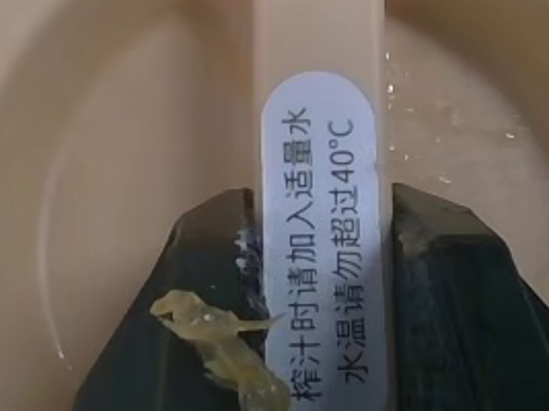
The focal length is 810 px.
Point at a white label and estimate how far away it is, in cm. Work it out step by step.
Location: (323, 280)
Endpoints: (263, 262), (380, 257)
Size in the image = sqrt((380 - 263)^2 + (262 - 257)^2) = 117 px
Physical size: about 1.3 cm
Distance from the camera = focal length * physical size / size in the image = 810 * 1.3 / 117 = 9.0 cm
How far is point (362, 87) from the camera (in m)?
0.097
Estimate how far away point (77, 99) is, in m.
0.117
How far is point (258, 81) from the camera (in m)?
0.098
